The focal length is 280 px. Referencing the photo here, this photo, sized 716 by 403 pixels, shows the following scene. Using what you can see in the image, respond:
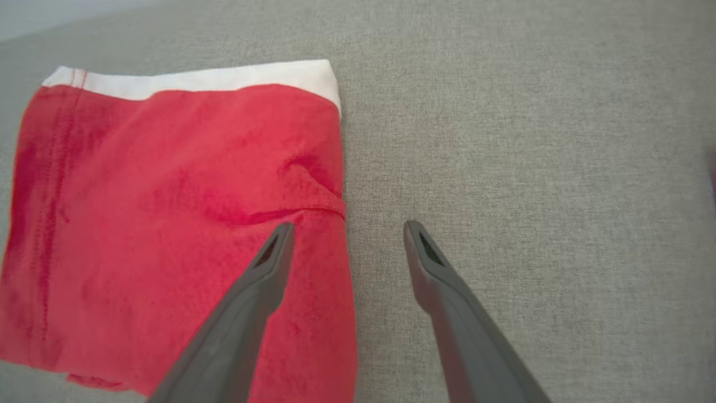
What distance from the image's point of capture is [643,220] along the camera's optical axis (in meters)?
0.131

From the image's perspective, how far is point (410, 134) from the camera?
0.531ft

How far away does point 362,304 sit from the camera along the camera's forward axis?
0.144m

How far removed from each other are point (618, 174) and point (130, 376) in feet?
0.856

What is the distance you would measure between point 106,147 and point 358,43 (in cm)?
16.7

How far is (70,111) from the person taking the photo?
5.08 inches

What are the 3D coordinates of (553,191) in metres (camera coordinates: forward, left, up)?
(0.141, -0.102, 0.016)

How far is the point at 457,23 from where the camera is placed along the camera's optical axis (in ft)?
0.596

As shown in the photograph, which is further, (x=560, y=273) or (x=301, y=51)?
(x=301, y=51)

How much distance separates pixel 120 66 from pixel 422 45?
260mm

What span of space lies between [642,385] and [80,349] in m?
0.268

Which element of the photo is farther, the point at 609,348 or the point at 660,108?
the point at 660,108

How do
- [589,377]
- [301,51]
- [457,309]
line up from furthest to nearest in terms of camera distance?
1. [301,51]
2. [589,377]
3. [457,309]

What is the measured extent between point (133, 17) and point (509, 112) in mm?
361

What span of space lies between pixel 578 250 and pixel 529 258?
2.4cm

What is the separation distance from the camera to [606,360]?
0.399 ft

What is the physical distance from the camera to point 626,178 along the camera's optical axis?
0.449 feet

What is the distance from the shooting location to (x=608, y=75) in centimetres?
15.4

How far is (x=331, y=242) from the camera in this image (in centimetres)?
12.9

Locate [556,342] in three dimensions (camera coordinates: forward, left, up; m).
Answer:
(0.126, -0.094, -0.057)

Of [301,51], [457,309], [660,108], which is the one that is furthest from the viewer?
[301,51]

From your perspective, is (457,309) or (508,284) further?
(508,284)

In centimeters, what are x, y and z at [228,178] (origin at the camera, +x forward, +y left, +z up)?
(12.3, 6.0, 2.0)
